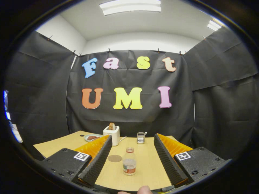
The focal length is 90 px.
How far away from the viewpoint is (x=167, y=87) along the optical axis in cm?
101.9

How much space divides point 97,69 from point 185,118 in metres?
1.468

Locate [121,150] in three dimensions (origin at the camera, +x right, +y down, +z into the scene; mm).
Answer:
(-65, 474, 565)

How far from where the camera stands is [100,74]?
120.7 centimetres

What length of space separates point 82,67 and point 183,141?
6.586 feet

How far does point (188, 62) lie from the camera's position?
0.998m

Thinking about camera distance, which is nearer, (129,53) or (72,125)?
(72,125)

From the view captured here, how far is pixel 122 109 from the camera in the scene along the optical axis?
1024mm

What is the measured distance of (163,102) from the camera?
0.988m

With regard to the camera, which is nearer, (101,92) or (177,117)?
(177,117)

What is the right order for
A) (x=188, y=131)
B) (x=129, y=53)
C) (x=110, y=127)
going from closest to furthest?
(x=110, y=127), (x=188, y=131), (x=129, y=53)

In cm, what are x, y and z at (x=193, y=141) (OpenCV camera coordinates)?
(82.5, 64.9, 78.0)

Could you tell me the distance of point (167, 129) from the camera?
0.914 meters

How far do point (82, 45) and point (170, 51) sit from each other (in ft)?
7.517

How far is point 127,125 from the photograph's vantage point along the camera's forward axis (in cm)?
97.1

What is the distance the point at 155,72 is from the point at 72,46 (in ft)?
6.858

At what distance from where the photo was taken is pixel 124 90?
108.9 cm
